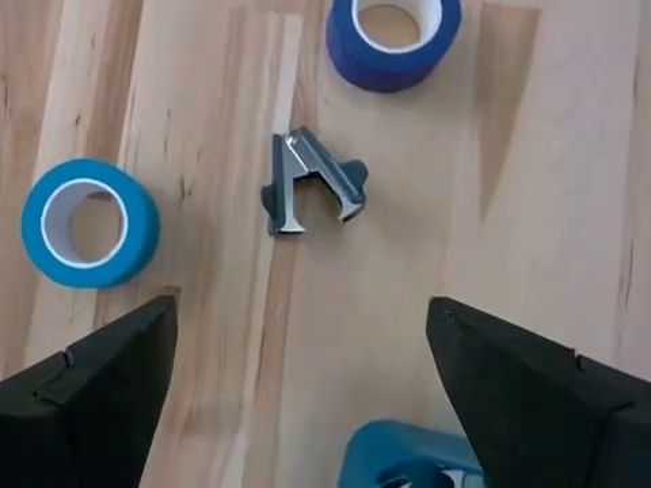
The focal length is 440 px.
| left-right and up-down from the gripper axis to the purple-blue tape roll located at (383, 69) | right: 4.7cm / up: 6.4cm |
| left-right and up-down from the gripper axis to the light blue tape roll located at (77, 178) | left: 9.9cm / up: 1.5cm |
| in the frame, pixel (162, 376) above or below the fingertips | below |
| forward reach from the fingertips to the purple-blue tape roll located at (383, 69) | 13.2cm |
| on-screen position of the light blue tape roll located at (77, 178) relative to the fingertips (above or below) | above |
